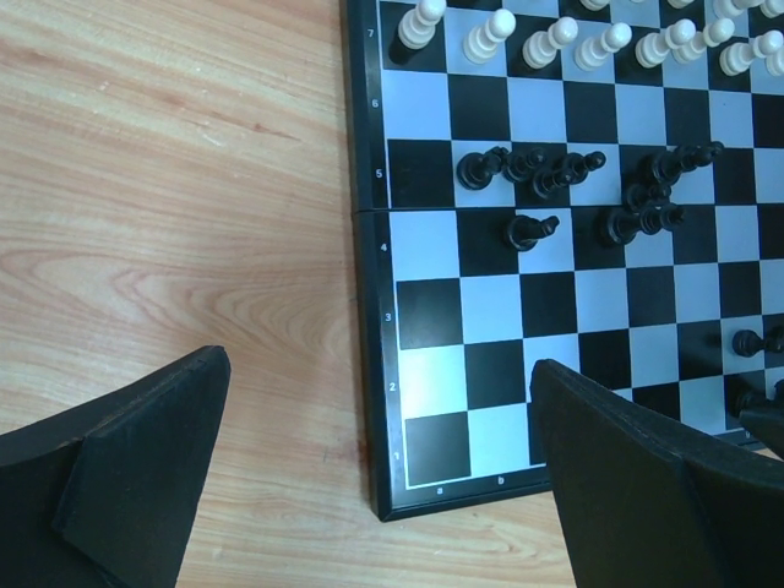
What's the left-right separation from the fingertips to the black pawn @ (527,229) (centimeters)? Round it.
7 right
Please estimate the fingertips' distance from the board @ (631,311). Measure in centimeters. Round it. Just the number.
18
Could you estimate how far the black pawn @ (527,229) is from the camera (centimeters)? Round it. Just the number.
25
